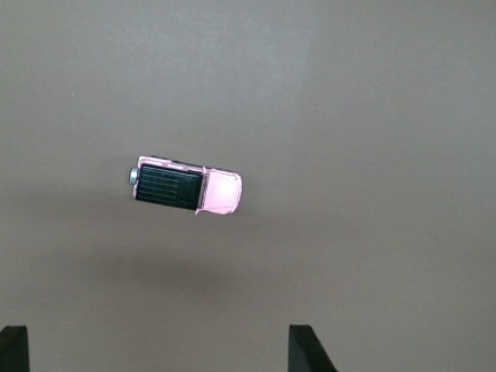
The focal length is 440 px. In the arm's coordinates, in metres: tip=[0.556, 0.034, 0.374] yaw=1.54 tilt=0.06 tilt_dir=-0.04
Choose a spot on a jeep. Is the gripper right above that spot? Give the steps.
Jeep: at (186, 188)
Spot straight below the gripper: (178, 179)
Error right in the image ≈ 0.008 m
Error up in the image ≈ -0.012 m
Image right, in the arm's axes = (cos(yaw), sin(yaw)) = (cos(1.54), sin(1.54)) = (0.031, 1.000)
Image up, in the arm's axes = (-sin(yaw), cos(yaw)) = (-1.000, 0.031)
Move = error right * image right + error up * image up = 0.008 * (0.031, 1.000) + (-0.012) * (-1.000, 0.031) = (0.012, 0.008) m
Target = tip + move = (0.556, 0.034) + (0.012, 0.008) = (0.568, 0.042) m
Distance to move = sqrt(0.012^2 + 0.008^2) = 0.014 m
Lined up (within 0.02 m)? 0.014 < 0.02, so yes
